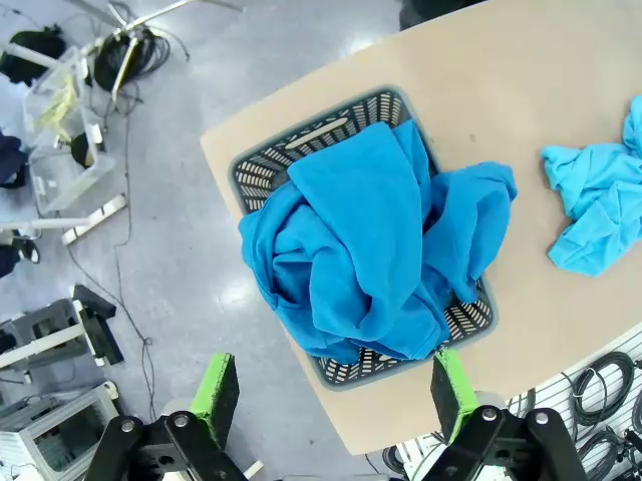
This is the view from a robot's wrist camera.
Prompt: Pick the nearer of the point at (225, 232) and the point at (509, 393).
Response: Going with the point at (509, 393).

Prompt: Can you tell me whether the point at (323, 274) or the point at (54, 235) is closer to the camera?
Response: The point at (323, 274) is closer to the camera.

Prompt: what is distance between the point at (225, 232) and the point at (174, 276)
Response: ~1.1 ft

Prompt: Depth reading at the point at (53, 95)?
Response: Around 5.3 ft.

Prompt: From where this photo was taken, how far away is the point at (174, 276)?
Response: 5.0 ft, roughly.

Prompt: How far is the point at (171, 205) from where the picture was taken?
Response: 5.0 ft.

